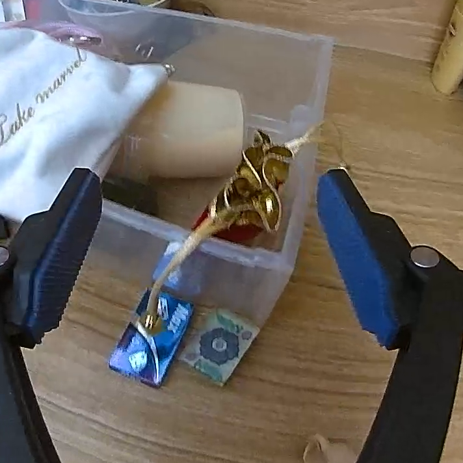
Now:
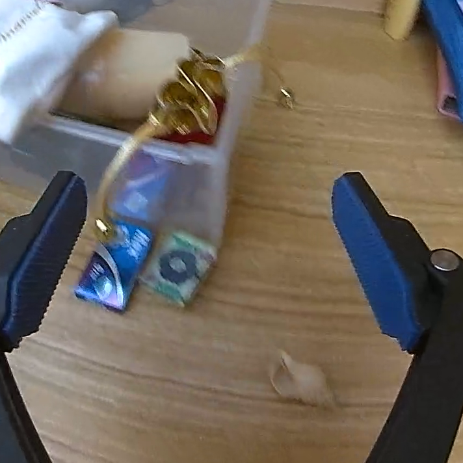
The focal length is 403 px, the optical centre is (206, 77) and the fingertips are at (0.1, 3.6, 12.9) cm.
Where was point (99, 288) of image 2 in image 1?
[134, 361]
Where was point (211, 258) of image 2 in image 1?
[252, 337]
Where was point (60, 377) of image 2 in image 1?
[89, 445]
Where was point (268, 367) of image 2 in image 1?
[301, 445]
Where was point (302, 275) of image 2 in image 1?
[341, 353]
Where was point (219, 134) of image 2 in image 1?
[284, 233]
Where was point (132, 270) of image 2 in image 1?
[171, 345]
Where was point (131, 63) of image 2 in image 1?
[181, 123]
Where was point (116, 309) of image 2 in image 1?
[152, 384]
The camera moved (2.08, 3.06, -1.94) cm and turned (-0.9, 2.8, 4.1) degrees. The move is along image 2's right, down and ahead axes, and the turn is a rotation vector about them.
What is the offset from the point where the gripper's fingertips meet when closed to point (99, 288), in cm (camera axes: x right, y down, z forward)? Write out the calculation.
Match in image 1: (134, 361)
Lens distortion: too large to triangulate
Estimated depth ≈ 17.1 cm
Right of the camera ≈ -5.2 cm
Down from the camera ≈ 10.2 cm
From the fingertips = (right, down, depth) - fingertips = (-5.2, 10.2, 17.1) - (0.1, 3.6, 12.9) = (-5.3, 6.6, 4.2) cm
Would the fingertips close on that exact spot? no
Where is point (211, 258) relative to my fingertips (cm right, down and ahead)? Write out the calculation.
Match in image 1: (252, 337)
Lens distortion: too large to triangulate
Estimated depth ≈ 18.6 cm
Right of the camera ≈ 0.2 cm
Down from the camera ≈ 9.0 cm
From the fingertips = (right, down, depth) - fingertips = (0.2, 9.0, 18.6) - (0.1, 3.6, 12.9) = (0.1, 5.4, 5.7) cm
Would the fingertips close on that exact spot? no
